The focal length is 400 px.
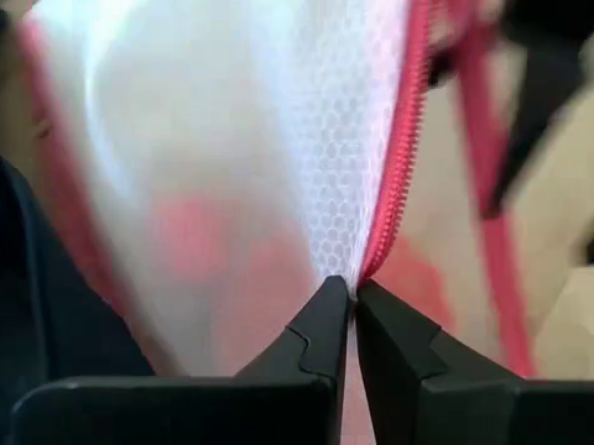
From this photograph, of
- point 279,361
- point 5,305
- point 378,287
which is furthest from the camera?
point 5,305

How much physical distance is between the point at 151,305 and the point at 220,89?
132 millimetres

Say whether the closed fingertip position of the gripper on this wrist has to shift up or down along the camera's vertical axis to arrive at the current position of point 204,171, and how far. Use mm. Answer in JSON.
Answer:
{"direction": "up", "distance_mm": 50}

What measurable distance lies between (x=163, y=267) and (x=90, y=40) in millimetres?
140

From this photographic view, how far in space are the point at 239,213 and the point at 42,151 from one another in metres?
0.119

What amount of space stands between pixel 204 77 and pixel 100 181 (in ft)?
0.280

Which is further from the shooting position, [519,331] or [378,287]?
[519,331]

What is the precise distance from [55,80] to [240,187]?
0.124m

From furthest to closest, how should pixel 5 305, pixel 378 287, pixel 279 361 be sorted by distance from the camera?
pixel 5 305 > pixel 378 287 > pixel 279 361

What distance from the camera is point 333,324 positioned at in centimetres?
7.5

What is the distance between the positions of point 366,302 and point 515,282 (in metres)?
0.205

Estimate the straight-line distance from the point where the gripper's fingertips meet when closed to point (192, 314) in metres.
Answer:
0.143

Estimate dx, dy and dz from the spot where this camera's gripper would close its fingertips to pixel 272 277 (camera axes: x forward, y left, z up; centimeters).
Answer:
(12.3, 2.8, -1.2)

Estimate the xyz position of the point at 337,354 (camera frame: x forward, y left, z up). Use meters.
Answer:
(0.065, -0.007, -0.021)

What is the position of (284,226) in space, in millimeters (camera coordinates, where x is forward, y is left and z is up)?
(234, 7, -3)

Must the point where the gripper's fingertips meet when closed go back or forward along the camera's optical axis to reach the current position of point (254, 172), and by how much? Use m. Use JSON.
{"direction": "forward", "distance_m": 0.128}

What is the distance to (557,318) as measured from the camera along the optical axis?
25.0cm

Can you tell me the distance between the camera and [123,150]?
0.233m

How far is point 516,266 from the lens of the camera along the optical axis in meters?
0.251

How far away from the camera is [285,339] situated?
0.070 m

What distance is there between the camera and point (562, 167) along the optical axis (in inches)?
10.31

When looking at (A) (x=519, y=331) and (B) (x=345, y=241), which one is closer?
(B) (x=345, y=241)

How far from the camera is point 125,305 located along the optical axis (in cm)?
22.5

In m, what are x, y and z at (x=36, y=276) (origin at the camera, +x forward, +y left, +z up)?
(0.191, 0.122, -0.025)

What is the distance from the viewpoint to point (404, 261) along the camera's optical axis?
0.246 meters

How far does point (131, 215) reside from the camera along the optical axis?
0.232 m
